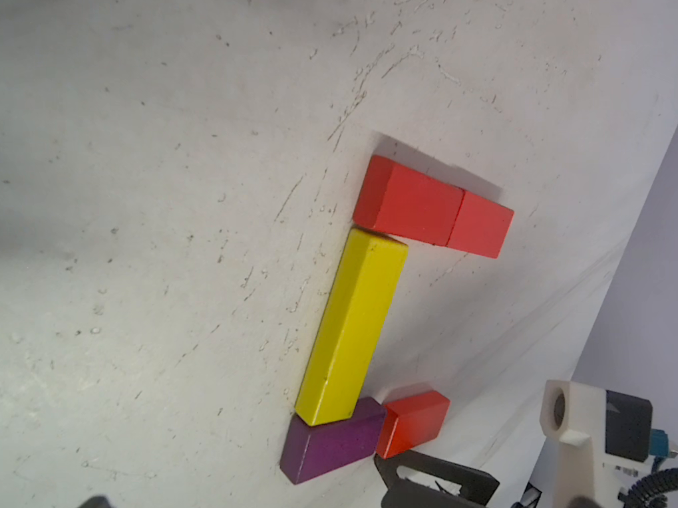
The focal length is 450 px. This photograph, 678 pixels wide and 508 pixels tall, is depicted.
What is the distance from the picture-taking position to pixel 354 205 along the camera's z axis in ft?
0.656

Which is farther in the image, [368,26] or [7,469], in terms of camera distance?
[368,26]

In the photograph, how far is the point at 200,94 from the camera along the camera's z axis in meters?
0.140

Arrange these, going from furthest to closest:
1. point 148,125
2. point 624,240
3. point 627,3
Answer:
point 624,240 → point 627,3 → point 148,125

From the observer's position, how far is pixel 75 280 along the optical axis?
134mm

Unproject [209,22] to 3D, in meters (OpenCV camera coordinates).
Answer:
(-0.038, -0.064, 0.136)

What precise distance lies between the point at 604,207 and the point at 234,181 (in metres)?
0.385

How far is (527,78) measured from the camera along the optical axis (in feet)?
0.849

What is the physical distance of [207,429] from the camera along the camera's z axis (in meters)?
0.185

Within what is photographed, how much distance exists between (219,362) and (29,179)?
90 mm

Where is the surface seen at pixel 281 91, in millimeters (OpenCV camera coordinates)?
(-20, -53, 158)

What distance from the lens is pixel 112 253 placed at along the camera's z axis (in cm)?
13.8

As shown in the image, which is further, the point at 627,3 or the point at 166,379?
the point at 627,3

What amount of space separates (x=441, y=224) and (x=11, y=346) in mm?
177

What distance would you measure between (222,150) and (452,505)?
0.184m

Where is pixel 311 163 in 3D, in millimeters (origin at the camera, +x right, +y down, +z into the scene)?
(-11, -33, 177)

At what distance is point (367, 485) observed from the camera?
29.2 cm

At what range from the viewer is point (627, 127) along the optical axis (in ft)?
1.274

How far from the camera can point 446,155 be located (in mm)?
232

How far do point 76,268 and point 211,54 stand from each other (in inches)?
2.84

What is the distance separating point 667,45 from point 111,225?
18.09 inches

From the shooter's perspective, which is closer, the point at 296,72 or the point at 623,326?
the point at 296,72

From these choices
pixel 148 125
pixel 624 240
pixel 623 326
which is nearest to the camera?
pixel 148 125
